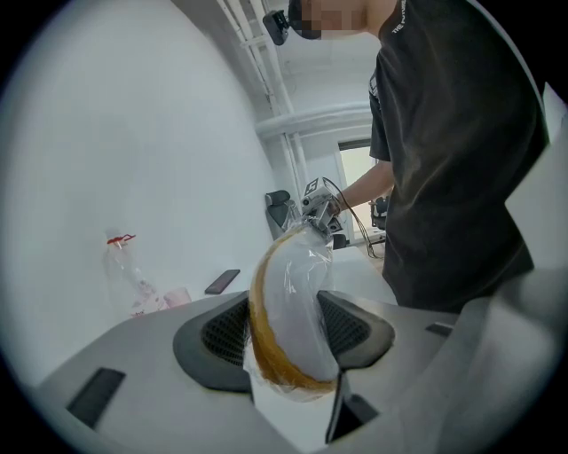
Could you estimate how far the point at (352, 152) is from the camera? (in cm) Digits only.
208.4
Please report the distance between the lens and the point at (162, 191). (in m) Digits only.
0.333
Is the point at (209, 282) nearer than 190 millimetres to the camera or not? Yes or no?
no
